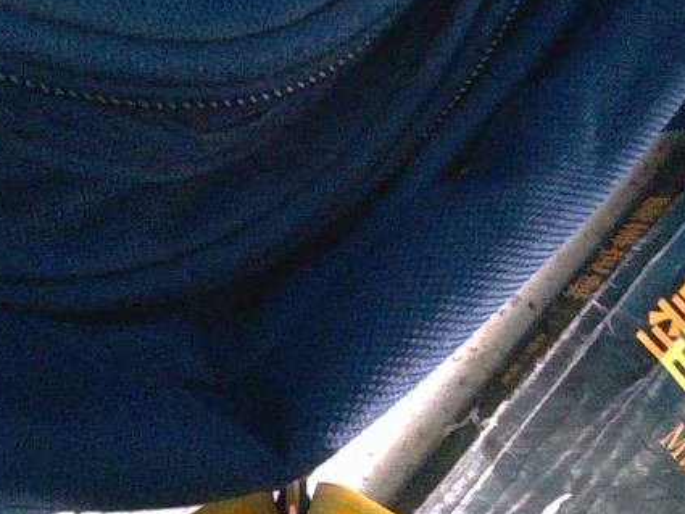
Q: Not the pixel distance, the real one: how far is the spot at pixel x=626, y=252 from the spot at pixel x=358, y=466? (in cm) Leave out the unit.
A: 9.2
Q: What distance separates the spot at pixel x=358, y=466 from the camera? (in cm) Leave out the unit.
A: 16.4
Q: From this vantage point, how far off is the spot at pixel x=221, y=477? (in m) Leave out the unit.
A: 0.082
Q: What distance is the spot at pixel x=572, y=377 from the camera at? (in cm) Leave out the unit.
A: 17.0
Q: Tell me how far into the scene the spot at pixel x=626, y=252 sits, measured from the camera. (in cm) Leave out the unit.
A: 17.6
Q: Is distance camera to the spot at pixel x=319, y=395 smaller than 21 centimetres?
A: Yes.
